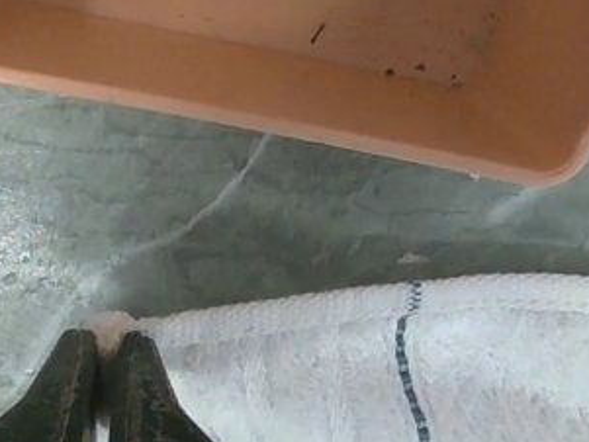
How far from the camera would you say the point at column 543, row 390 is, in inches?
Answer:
6.6 inches
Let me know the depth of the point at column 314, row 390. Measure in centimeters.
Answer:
15.9 centimeters
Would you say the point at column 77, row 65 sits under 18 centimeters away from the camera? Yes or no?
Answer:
yes
